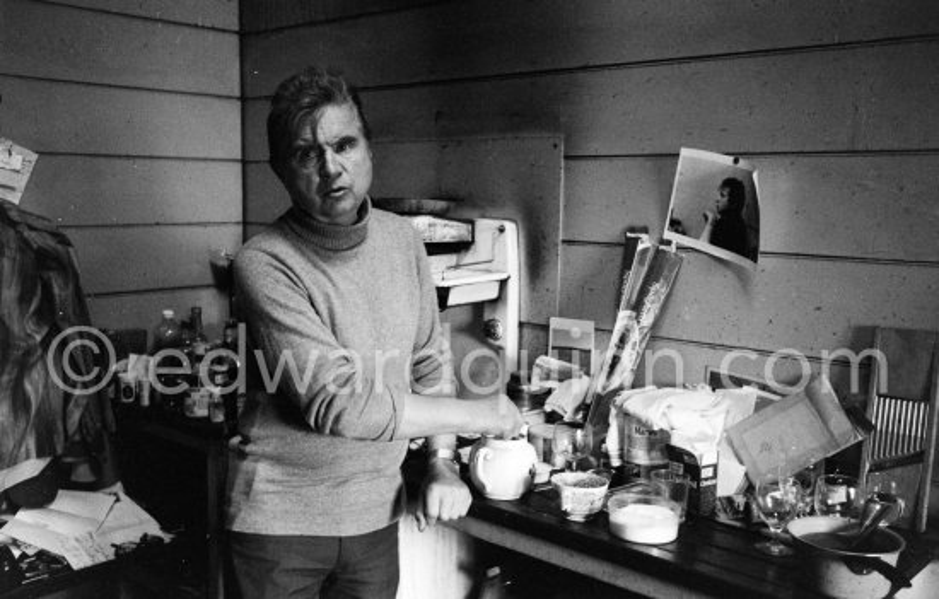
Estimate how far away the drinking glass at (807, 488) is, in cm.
176.7
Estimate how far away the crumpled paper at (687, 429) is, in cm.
187.6
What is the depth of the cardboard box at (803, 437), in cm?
178.3
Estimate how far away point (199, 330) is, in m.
3.01
